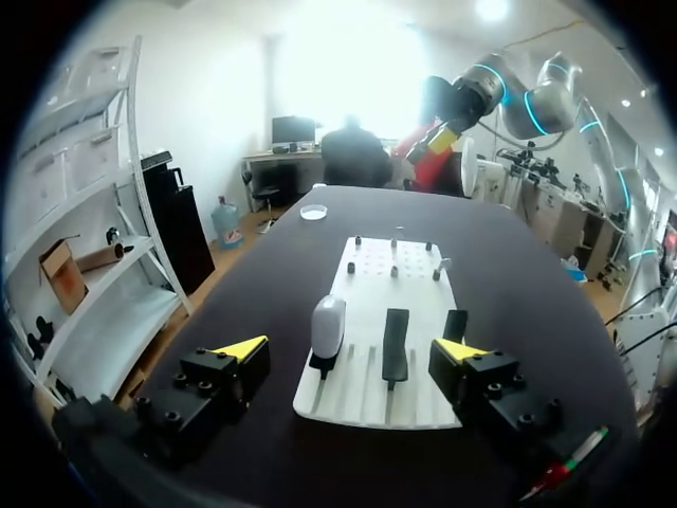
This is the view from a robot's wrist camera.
[INFO] viewer distance to the point at (329, 184) (metres): 1.7
[INFO] Distance (the point at (372, 171), the point at (287, 185)) (metres): 1.4
[INFO] d_depth(the point at (292, 181), the point at (385, 411)) (metres): 2.4
[INFO] camera-to-point at (287, 185) distance (metres): 2.6
